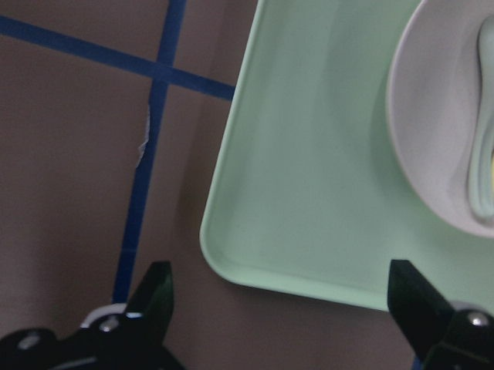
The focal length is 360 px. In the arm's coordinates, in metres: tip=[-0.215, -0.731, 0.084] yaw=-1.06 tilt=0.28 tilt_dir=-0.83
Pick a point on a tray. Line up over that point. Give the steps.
Tray: at (312, 206)
Where the gripper would land: (238, 224)
Gap right in the image ≈ 0.052 m
Gap up in the image ≈ 0.010 m
Image right, in the arm's axes = (cos(yaw), sin(yaw)) = (cos(-1.06), sin(-1.06)) = (0.489, -0.872)
Image up, in the arm's axes = (-sin(yaw), cos(yaw)) = (0.872, 0.489)
Move = gap right · image right + gap up · image up = 0.052 · (0.489, -0.872) + 0.010 · (0.872, 0.489) = (0.034, -0.040) m
Target = tip + move = (-0.215, -0.731) + (0.034, -0.040) = (-0.181, -0.771) m
Distance to move = √(0.034² + (-0.040)²) = 0.052 m
Lined up to begin with (within 0.02 m)? 0.052 ≥ 0.02, so no
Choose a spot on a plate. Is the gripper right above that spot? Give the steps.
Plate: at (434, 72)
Where the gripper would land: (238, 224)
Gap right in the image ≈ 0.136 m
Gap up in the image ≈ 0.099 m
Image right, in the arm's axes = (cos(yaw), sin(yaw)) = (cos(-1.06), sin(-1.06)) = (0.489, -0.872)
Image up, in the arm's axes = (-sin(yaw), cos(yaw)) = (0.872, 0.489)
Move = gap right · image right + gap up · image up = 0.136 · (0.489, -0.872) + 0.099 · (0.872, 0.489) = (0.153, -0.070) m
Target = tip + move = (-0.215, -0.731) + (0.153, -0.070) = (-0.062, -0.801) m
Distance to move = √(0.153² + (-0.070)²) = 0.168 m
Lined up (within 0.02 m)? 0.168 ≥ 0.02, so no
